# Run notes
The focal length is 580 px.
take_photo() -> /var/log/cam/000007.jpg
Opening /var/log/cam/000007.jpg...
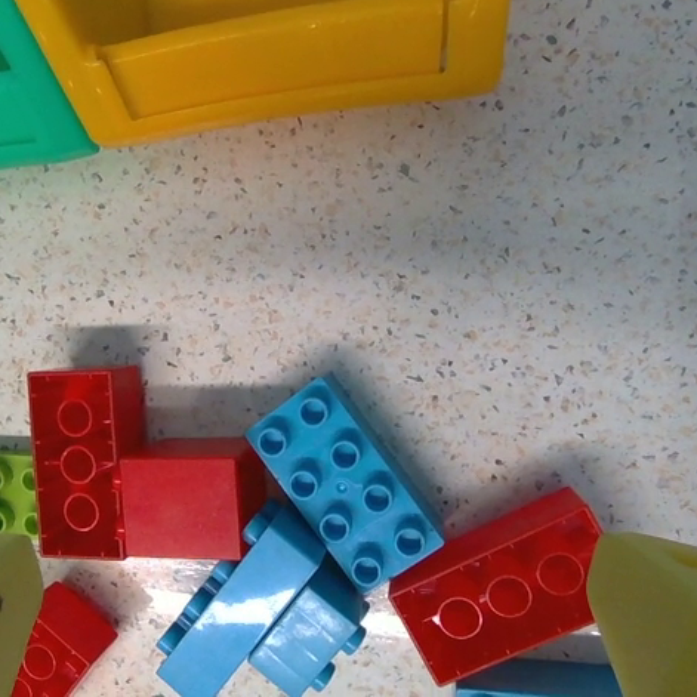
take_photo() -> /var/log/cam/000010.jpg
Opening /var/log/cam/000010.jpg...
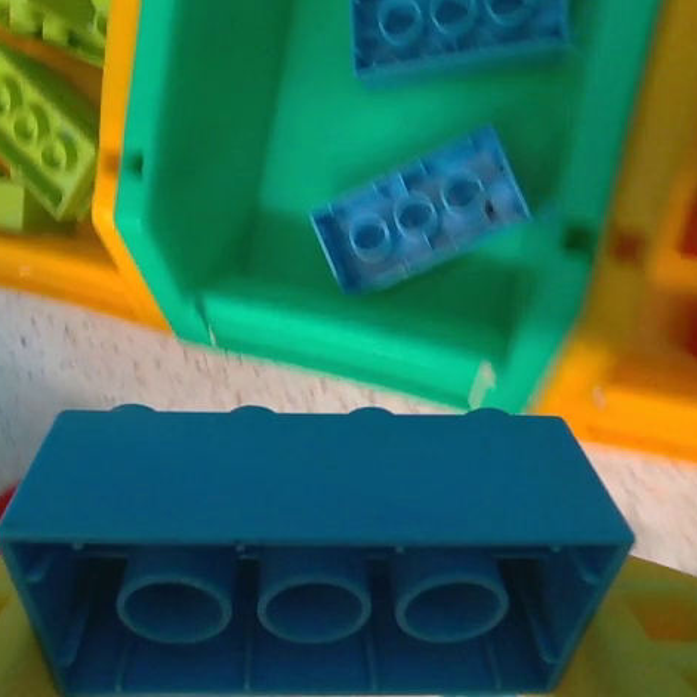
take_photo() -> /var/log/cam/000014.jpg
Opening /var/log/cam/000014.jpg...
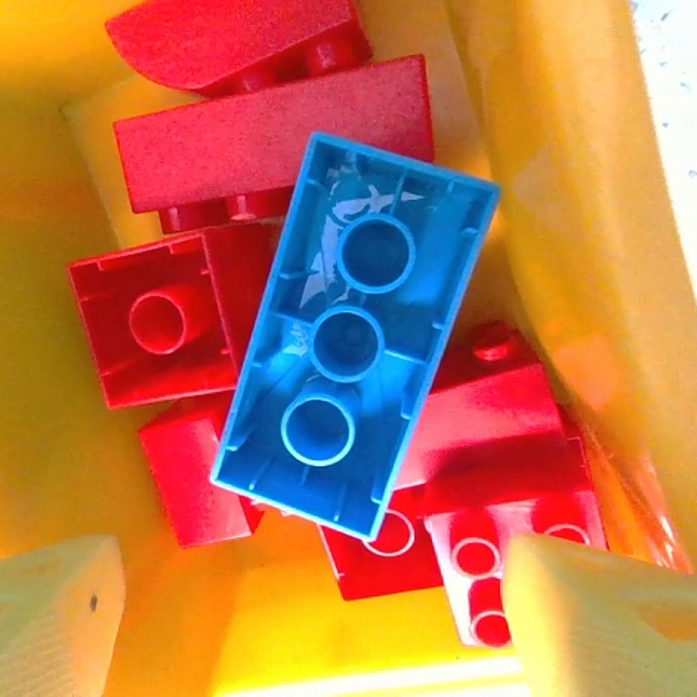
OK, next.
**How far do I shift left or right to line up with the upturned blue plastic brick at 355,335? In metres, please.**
0.007 m to the right

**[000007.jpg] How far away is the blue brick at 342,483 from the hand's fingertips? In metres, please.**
0.087 m

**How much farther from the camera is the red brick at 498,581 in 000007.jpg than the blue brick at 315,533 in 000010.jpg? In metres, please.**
0.111 m

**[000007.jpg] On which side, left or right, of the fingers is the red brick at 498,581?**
Right

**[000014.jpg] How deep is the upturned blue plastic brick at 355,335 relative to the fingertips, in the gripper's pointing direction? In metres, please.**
0.023 m

